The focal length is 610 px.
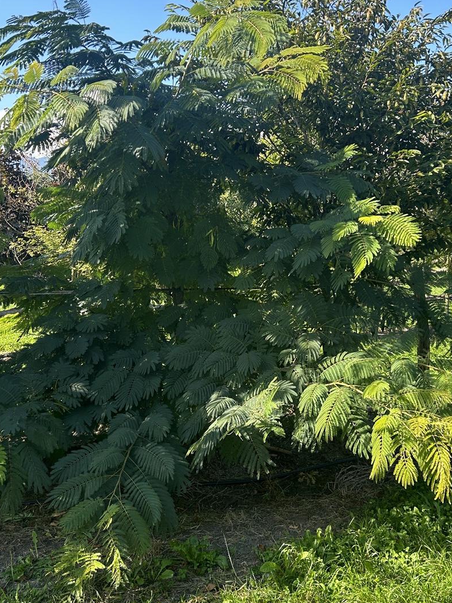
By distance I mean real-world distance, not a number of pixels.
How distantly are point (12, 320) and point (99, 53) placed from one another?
1.95 m

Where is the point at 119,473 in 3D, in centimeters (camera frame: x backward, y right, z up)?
(-327, -56, -91)

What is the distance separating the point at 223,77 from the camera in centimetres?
380

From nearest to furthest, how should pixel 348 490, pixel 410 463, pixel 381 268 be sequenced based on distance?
pixel 410 463 → pixel 381 268 → pixel 348 490

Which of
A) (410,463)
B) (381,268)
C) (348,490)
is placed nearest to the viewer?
(410,463)

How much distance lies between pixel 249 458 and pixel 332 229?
4.35 feet

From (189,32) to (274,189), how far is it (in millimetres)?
1295

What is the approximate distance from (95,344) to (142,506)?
1244mm

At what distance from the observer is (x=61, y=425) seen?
3.65m

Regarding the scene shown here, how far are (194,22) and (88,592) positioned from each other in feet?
11.4

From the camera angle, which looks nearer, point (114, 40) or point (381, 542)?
point (381, 542)

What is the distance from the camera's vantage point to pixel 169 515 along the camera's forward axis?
10.4 feet

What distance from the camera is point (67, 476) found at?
3392mm

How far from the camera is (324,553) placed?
10.5 feet

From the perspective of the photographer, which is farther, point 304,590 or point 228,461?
point 228,461

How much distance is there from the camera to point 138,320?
4156mm

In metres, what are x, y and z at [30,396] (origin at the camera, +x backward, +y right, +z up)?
(-3.81, -1.20, -0.58)

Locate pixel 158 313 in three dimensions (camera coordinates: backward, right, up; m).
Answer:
(-4.20, -0.46, -0.08)

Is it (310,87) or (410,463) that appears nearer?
(410,463)

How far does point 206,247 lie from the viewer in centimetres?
395

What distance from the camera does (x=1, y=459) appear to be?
3.36 m

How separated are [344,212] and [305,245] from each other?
0.94 ft

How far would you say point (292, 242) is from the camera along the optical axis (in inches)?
140
